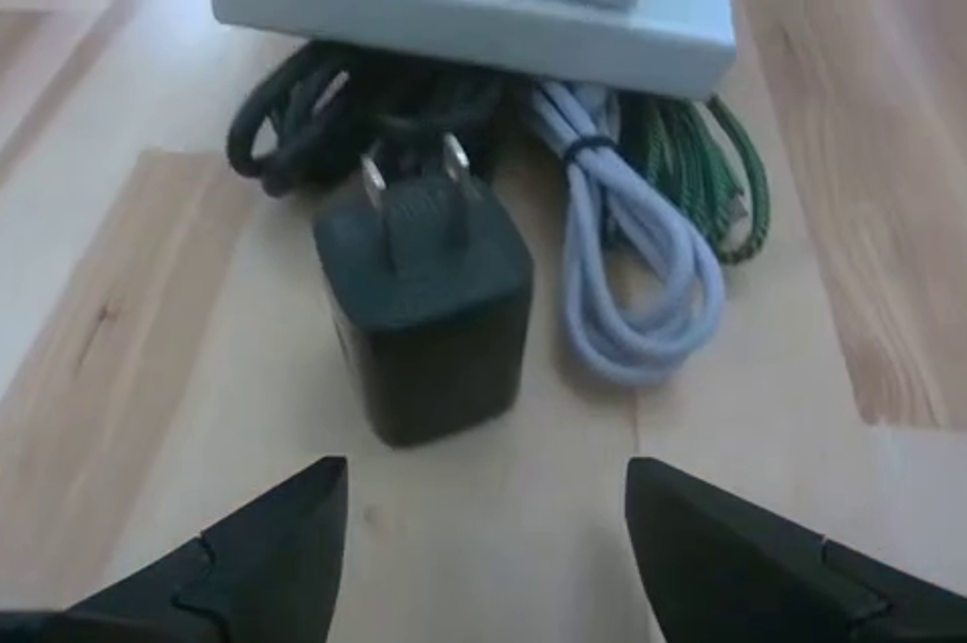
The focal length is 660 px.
The black plug cube at (423, 316) sits 3.9 in from the camera.
Before approaching the black plug cube at (423, 316), the arm must first move 0.4 in left and 1.1 in up.
